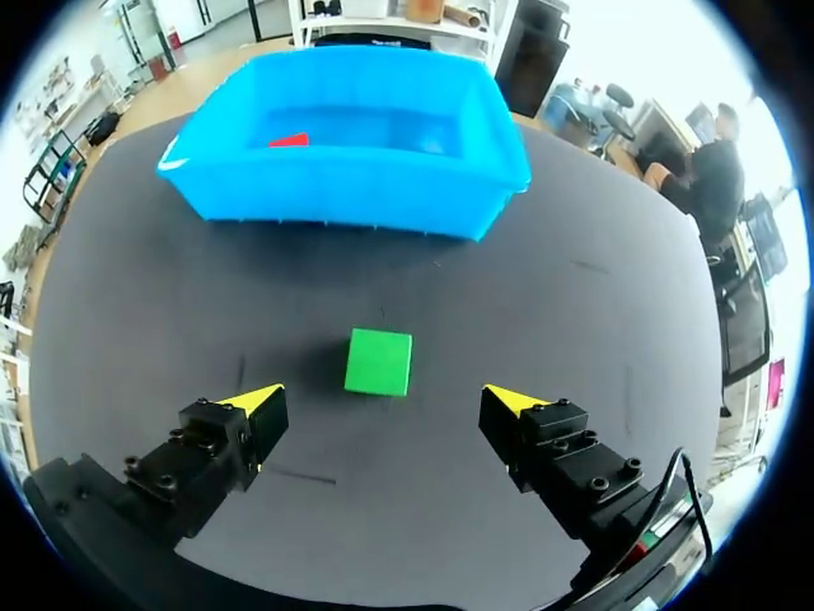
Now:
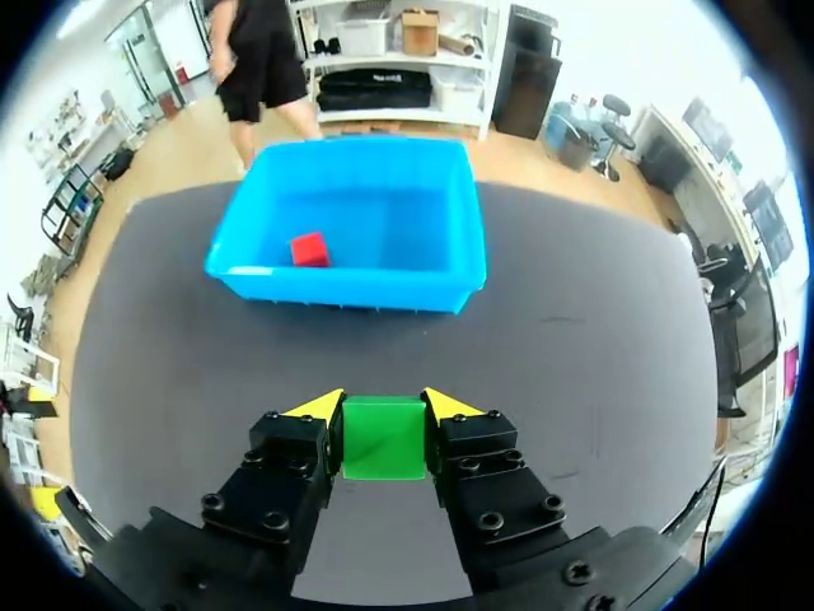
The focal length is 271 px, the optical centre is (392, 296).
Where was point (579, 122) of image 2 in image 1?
[580, 106]
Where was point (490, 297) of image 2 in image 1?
[510, 233]
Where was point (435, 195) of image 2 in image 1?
[445, 119]
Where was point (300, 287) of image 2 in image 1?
[273, 185]
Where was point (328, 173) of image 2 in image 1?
[322, 86]
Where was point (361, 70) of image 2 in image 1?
[360, 34]
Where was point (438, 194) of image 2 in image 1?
[448, 118]
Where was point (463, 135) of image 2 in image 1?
hidden
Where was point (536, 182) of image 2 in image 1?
hidden
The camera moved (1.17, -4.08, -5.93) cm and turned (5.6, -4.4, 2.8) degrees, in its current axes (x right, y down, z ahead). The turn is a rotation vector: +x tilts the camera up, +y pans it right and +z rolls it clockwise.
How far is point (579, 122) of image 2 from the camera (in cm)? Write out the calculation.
Match in image 1: (580, 106)
Lens distortion: too large to triangulate
Depth by eye ≈ 120.1 cm
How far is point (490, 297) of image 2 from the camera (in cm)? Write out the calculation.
Match in image 1: (510, 233)
Lens distortion: too large to triangulate
Depth by eye ≈ 25.0 cm
